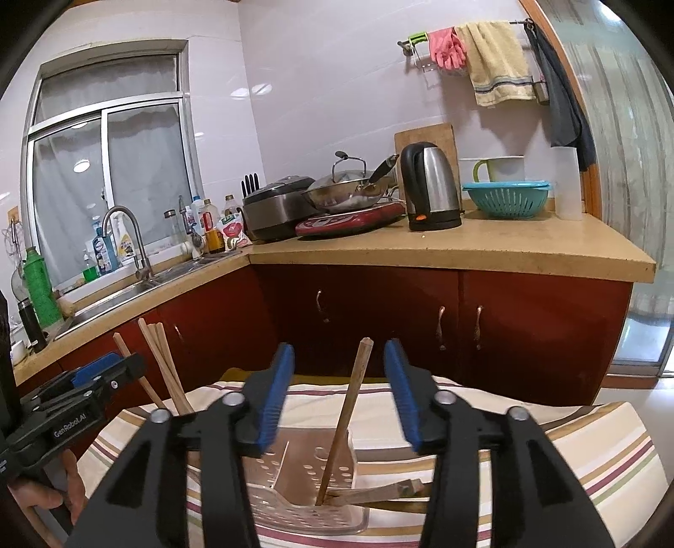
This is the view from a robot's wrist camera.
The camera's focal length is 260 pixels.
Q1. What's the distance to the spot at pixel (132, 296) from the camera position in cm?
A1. about 67.6 cm

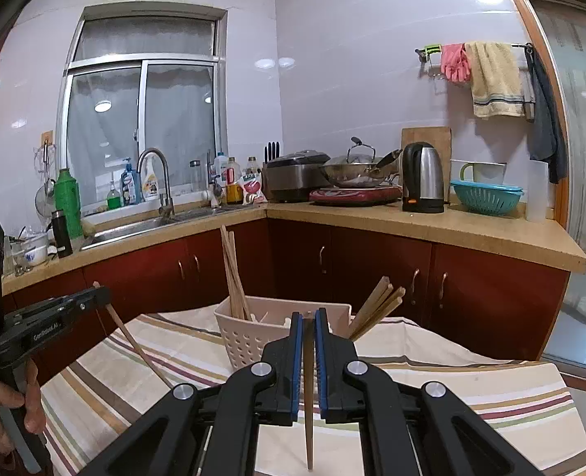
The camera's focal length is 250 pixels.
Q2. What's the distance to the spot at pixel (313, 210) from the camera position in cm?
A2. about 91.1 cm

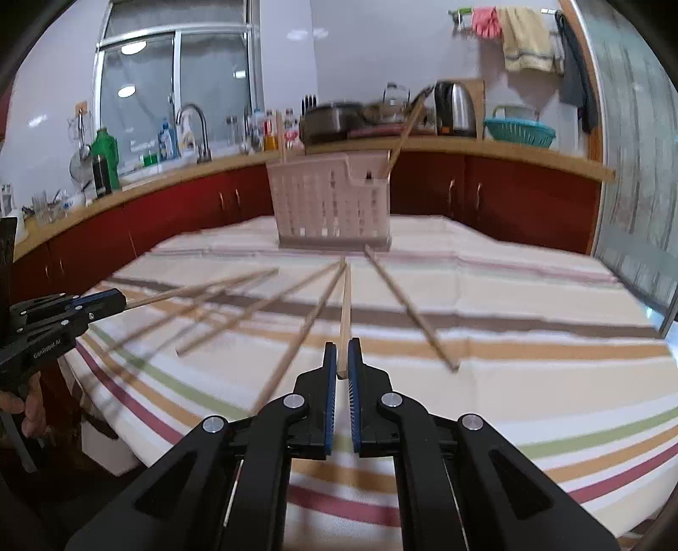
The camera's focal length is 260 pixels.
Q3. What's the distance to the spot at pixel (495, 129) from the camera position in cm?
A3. about 69.5 cm

